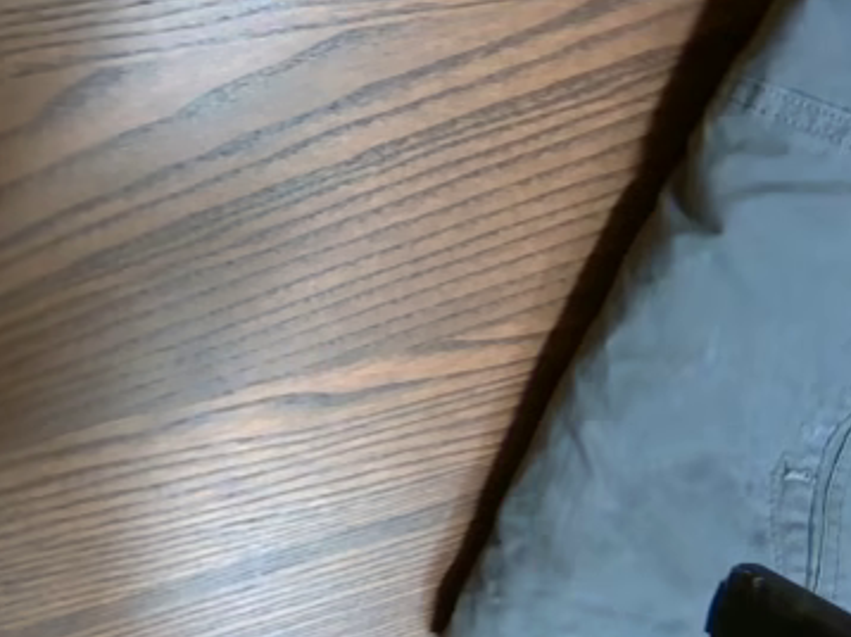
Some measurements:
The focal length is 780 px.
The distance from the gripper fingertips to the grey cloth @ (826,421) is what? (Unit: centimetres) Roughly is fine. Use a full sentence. The Euclidean distance from the gripper fingertips to the grey cloth @ (826,421) is 33 centimetres.
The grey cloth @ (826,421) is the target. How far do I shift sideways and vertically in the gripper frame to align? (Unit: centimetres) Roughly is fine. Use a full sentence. The sideways and vertical offset from the gripper's axis to the grey cloth @ (826,421) is 22 centimetres to the right and 12 centimetres down.
